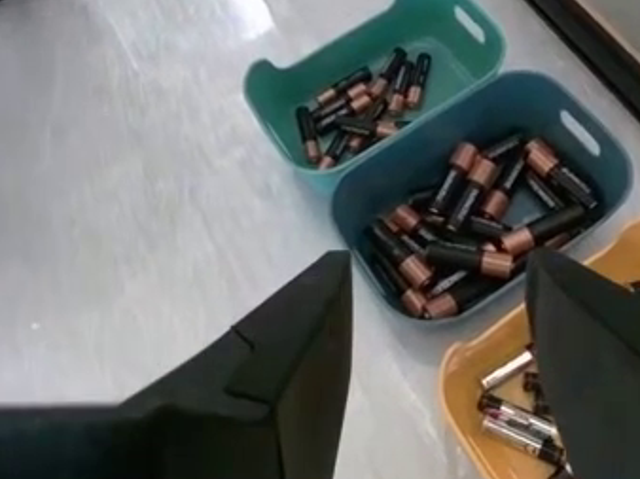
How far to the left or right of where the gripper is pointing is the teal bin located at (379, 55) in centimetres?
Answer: 1.4 centimetres left
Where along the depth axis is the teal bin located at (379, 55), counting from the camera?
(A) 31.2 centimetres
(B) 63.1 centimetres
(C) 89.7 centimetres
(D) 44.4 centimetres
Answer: (D)
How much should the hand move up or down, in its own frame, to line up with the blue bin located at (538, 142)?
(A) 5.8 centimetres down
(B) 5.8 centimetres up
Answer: (A)
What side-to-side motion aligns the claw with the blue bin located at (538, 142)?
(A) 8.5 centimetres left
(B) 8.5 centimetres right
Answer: (B)
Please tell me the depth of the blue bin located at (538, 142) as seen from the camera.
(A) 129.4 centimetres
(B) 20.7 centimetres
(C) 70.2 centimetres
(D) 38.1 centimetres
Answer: (D)
